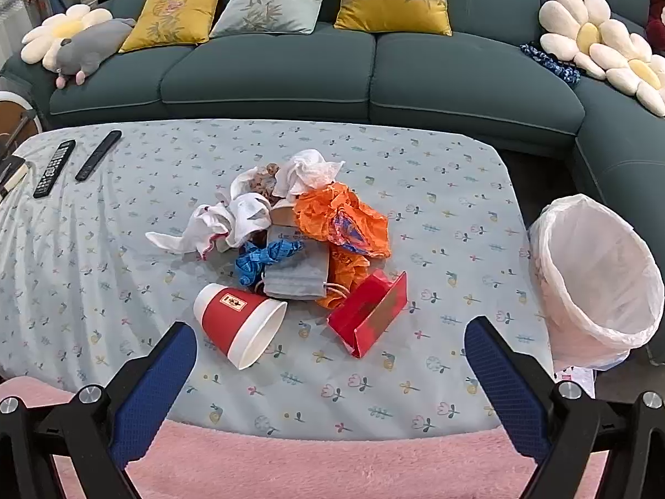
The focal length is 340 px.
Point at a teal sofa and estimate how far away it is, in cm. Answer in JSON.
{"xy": [326, 75], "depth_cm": 92.4}
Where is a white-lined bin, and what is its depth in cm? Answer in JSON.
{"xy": [596, 279], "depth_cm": 47.5}
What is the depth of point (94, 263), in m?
0.420
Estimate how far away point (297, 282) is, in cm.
36.9
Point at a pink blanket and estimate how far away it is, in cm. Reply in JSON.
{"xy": [326, 487], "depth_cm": 23.9}
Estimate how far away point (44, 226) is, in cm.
47.2
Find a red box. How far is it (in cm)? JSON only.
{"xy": [371, 314], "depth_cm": 31.9}
